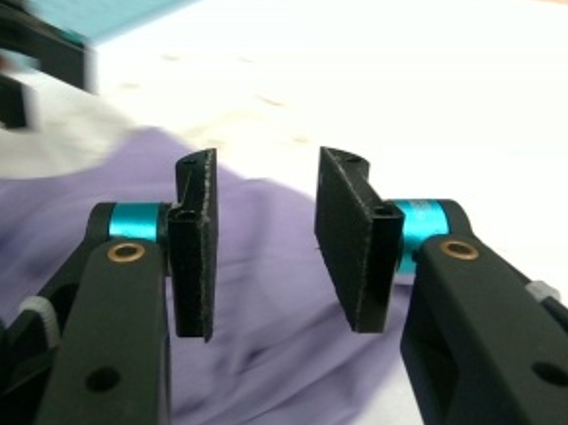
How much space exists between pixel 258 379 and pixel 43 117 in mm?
274

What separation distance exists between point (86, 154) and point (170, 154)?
66 mm

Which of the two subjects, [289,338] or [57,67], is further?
[57,67]

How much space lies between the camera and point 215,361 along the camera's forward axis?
16.9cm

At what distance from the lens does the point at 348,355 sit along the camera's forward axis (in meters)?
0.169

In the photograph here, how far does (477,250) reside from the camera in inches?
2.92

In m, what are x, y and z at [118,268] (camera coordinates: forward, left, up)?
(0.068, 0.028, -0.009)

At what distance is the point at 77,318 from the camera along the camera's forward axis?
57 millimetres

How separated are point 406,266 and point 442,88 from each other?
0.245 m

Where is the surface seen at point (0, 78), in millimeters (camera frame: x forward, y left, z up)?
(170, 123, 58)

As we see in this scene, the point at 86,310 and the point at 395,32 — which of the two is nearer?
the point at 86,310

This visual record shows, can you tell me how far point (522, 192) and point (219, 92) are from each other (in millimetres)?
207

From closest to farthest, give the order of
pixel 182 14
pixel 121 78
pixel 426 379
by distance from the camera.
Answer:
pixel 426 379 → pixel 121 78 → pixel 182 14

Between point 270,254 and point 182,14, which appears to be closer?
point 270,254

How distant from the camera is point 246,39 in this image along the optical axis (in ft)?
1.241

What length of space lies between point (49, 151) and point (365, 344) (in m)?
0.247

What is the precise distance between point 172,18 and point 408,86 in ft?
0.889

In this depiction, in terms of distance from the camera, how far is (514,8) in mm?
369

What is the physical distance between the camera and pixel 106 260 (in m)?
0.070

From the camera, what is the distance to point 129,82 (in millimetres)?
343

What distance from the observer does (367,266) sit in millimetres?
82

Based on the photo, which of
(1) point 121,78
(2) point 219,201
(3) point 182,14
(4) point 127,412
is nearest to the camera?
(4) point 127,412

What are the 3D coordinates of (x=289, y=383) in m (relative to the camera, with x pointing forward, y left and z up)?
(0.162, -0.002, -0.065)
